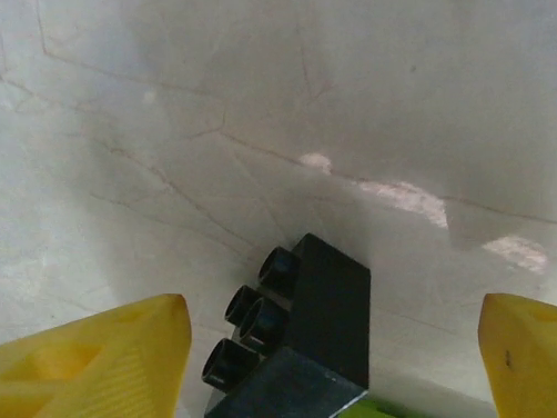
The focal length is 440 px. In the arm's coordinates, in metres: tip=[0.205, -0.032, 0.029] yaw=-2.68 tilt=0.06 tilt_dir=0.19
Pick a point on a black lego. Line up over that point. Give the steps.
Black lego: at (315, 311)
Going straight down, the gripper lands at: (333, 317)
Gap right in the image ≈ -0.003 m
Gap up in the image ≈ 0.006 m
Image right, in the arm's axes = (cos(yaw), sin(yaw)) = (cos(-2.68), sin(-2.68)) = (-0.895, -0.445)
Image up, in the arm's axes = (-sin(yaw), cos(yaw)) = (0.445, -0.895)
Move = gap right · image right + gap up · image up = -0.003 · (-0.895, -0.445) + 0.006 · (0.445, -0.895) = (0.005, -0.004) m
New position = tip + move = (0.205, -0.032) + (0.005, -0.004) = (0.210, -0.036) m
Length of the move = √(0.005² + (-0.004)²) = 0.006 m
Lined up to begin with (within 0.02 m)? 0.006 < 0.02, so yes
